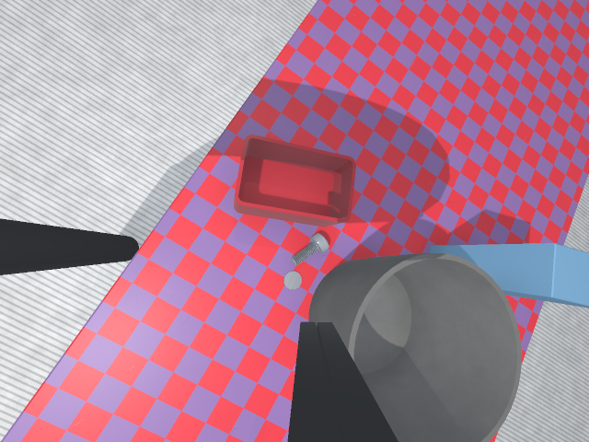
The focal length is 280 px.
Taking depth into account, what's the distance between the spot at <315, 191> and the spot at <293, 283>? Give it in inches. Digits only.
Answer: 4.6
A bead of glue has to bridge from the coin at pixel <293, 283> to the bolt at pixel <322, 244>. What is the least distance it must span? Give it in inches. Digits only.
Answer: 0.4
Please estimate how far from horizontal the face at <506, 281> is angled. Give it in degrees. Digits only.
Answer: 90
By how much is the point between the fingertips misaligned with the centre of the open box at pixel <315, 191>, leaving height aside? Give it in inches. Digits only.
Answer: 4.3
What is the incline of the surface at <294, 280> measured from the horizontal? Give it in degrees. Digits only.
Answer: 0
